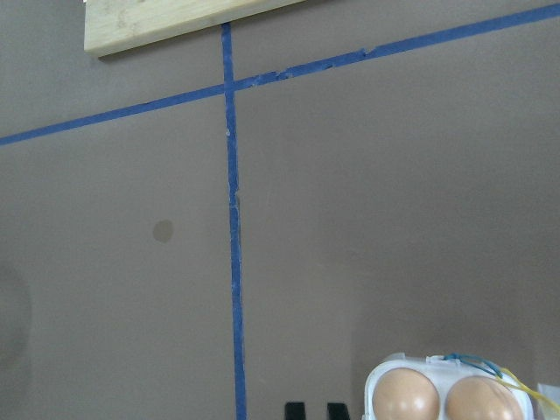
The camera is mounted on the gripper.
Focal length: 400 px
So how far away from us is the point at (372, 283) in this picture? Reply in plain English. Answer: The depth is 32.4 cm.
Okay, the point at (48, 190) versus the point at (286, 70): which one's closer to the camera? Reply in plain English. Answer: The point at (286, 70) is closest.
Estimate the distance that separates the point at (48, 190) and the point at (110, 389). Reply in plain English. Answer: Approximately 22.8 cm.
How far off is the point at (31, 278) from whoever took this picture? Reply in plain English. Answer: Roughly 44.9 cm from the viewpoint.
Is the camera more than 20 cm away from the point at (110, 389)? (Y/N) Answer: Y
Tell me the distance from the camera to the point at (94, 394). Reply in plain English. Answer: 40.2 cm.
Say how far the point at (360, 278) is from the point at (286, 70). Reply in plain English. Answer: The distance is about 19.7 cm.
